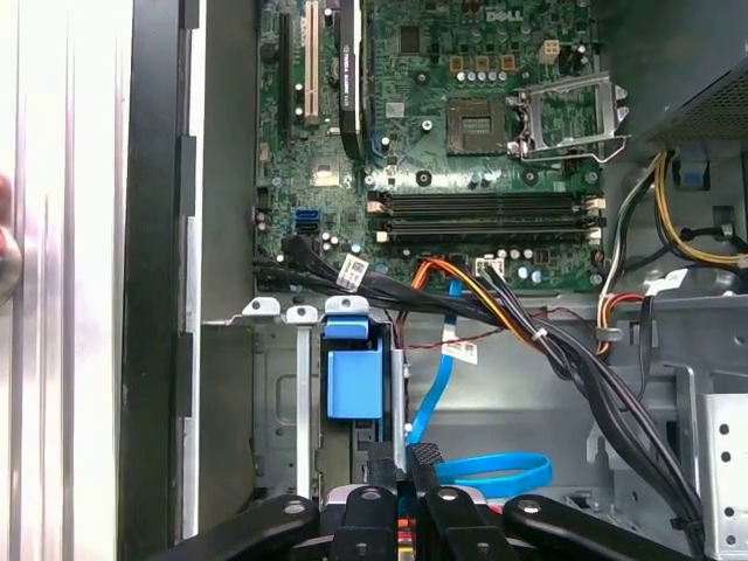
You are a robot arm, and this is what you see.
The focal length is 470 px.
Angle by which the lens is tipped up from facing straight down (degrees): 5
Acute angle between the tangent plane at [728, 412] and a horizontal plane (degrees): 2
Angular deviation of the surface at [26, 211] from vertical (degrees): 90
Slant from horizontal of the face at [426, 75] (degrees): 1
